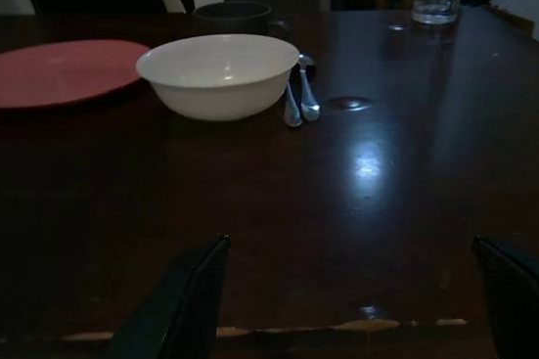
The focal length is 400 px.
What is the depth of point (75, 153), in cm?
33.5
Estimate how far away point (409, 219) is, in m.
0.254
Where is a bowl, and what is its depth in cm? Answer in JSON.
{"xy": [218, 71], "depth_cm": 43.7}
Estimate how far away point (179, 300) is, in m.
0.074
